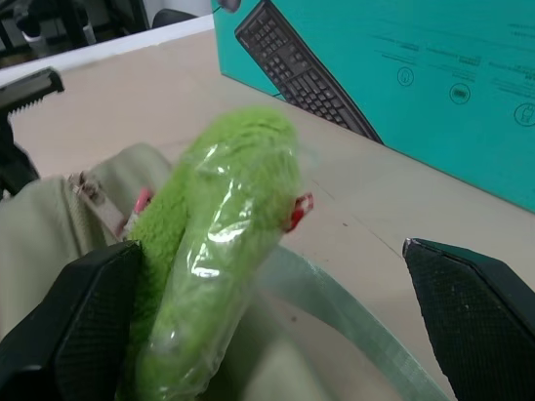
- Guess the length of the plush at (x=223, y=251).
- Somewhere around 7.2 centimetres.
